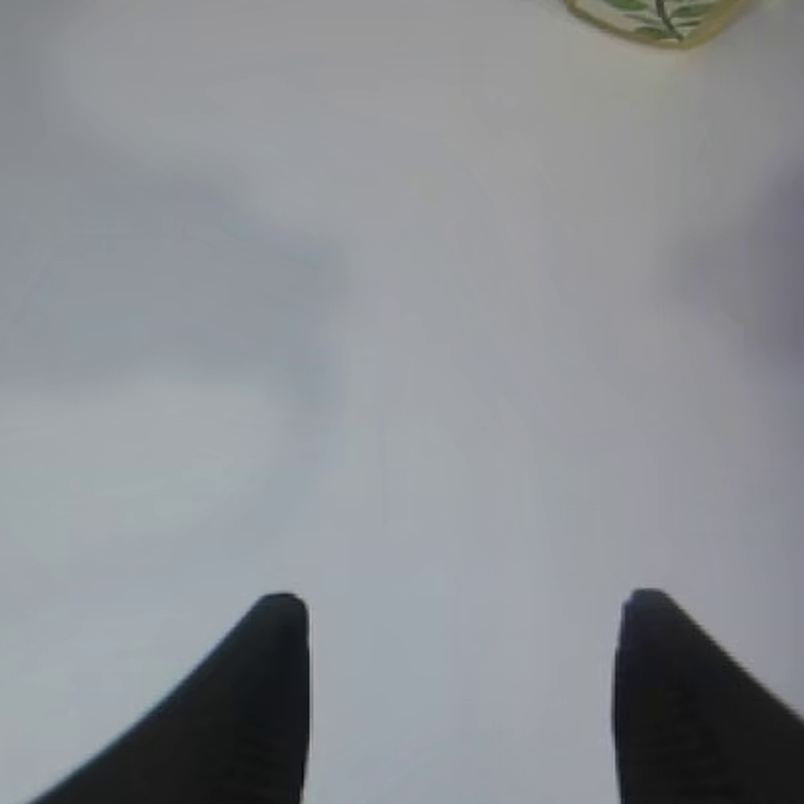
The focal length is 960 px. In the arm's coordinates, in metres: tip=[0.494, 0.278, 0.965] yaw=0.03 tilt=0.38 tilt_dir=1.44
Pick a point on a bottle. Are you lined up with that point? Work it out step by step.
Bottle: pixel (660, 8)
Going straight down, the gripper lands at: (412, 505)
Gap right in the picture: about 0.075 m
Gap up in the picture: about 0.156 m
Picture right, in the arm's axes = (cos(yaw), sin(yaw)) = (cos(0.03), sin(0.03)) = (1.000, 0.030)
Picture up, in the arm's axes = (-sin(yaw), cos(yaw)) = (-0.030, 1.000)
Move = gap right * picture right + gap up * picture up = 0.075 * (1.000, 0.030) + 0.156 * (-0.030, 1.000) = (0.070, 0.158) m
Goal = tip + move = (0.494, 0.278) + (0.070, 0.158) = (0.564, 0.436) m
Distance to move = sqrt(0.070^2 + 0.158^2) = 0.173 m
Lined up (within 0.02 m)? 0.173 >= 0.02, so no
